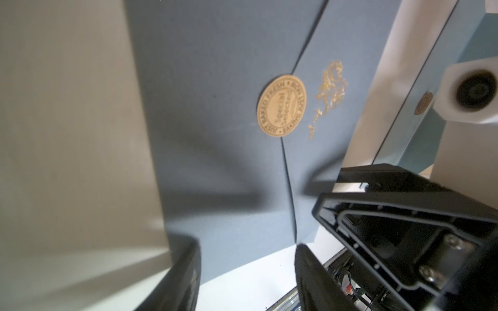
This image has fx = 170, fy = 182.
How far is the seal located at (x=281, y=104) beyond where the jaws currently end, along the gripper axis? Something like 2.0cm.
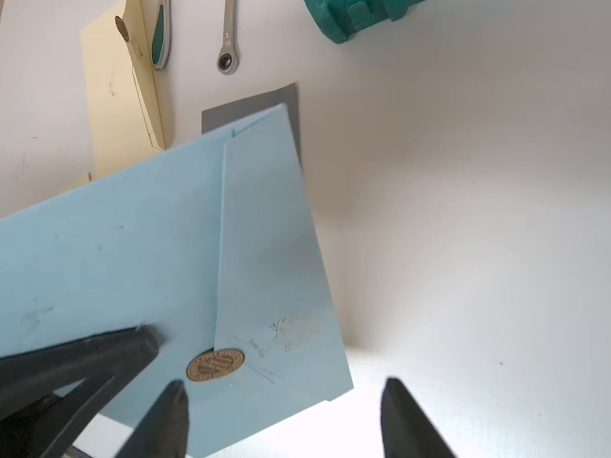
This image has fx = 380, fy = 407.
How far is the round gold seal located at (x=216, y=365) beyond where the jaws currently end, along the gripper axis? Something like 6.7cm.
